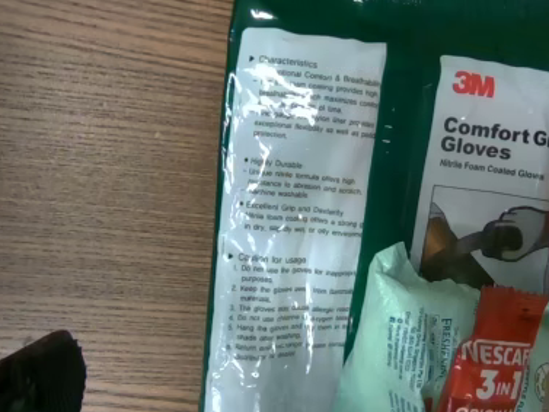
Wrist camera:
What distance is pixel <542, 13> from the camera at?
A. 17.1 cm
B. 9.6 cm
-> A.
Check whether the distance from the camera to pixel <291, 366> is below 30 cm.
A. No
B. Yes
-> B.
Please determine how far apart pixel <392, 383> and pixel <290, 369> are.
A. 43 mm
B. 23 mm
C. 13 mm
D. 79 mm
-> A.
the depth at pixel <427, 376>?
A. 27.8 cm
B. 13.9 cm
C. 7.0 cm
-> B.
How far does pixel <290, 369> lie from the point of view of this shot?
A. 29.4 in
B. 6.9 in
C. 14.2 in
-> B.
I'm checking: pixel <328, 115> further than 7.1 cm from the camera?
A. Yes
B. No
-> A.
